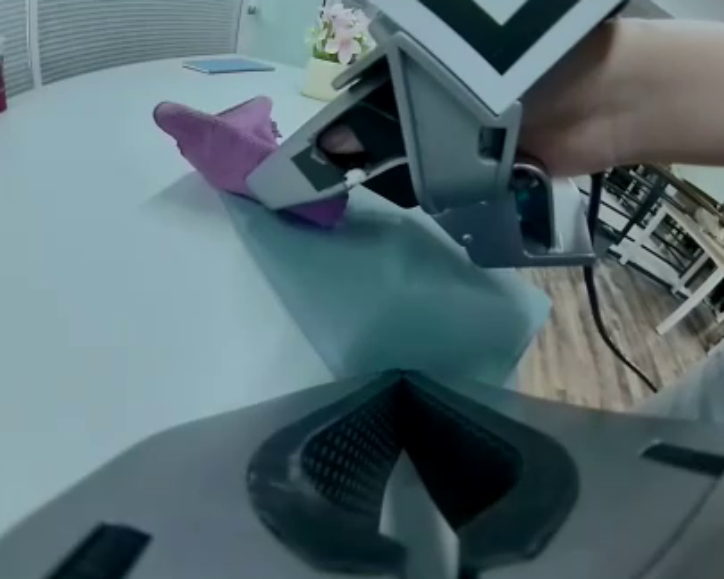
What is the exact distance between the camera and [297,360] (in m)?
0.126

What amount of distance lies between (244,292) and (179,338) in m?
0.040

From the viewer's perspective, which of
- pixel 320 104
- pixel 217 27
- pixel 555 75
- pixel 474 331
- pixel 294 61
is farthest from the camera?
pixel 294 61

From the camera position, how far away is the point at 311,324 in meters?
0.134

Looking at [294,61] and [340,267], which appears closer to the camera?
[340,267]

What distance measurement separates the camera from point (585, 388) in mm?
1002

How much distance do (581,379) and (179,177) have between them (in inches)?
60.76

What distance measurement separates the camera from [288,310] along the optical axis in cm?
13.9

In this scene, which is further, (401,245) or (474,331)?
(401,245)

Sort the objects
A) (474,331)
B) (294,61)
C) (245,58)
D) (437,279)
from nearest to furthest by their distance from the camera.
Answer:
(474,331) < (437,279) < (245,58) < (294,61)

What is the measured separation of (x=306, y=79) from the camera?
0.434 meters

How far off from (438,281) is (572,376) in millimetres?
1339

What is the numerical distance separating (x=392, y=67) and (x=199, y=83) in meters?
0.593

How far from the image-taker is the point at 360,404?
6.9 cm

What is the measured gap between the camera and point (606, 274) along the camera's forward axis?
5.647 ft

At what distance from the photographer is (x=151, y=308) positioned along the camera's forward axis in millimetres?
124

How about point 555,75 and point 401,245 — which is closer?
point 555,75

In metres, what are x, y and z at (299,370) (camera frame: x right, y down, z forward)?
(-0.028, 0.037, 0.123)

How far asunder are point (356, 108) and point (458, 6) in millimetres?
56

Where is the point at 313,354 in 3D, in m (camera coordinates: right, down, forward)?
(-0.023, 0.031, 0.129)

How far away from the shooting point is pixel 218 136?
0.144 m

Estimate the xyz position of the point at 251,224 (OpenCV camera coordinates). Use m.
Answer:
(-0.073, -0.040, 0.169)

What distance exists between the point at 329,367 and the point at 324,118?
110 mm
